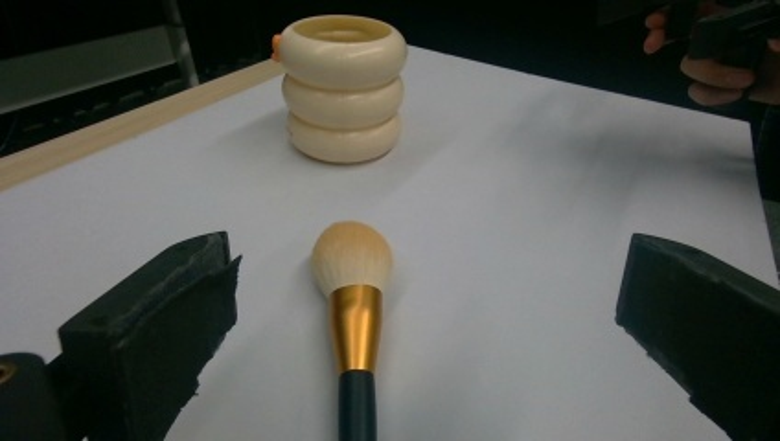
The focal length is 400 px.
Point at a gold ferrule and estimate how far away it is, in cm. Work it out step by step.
Position in the image: (355, 298)
Edges: (355, 285), (355, 368)
Size in pixels = 368 - 285 = 83 px
True size ~ 4.3 cm
Depth = focal length * true size / size in pixels = 400 * 4.3 / 83 = 20.7 cm
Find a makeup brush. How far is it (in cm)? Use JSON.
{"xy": [350, 254], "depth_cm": 22.3}
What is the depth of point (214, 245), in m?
0.08
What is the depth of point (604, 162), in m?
0.37
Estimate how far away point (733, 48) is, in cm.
24.3
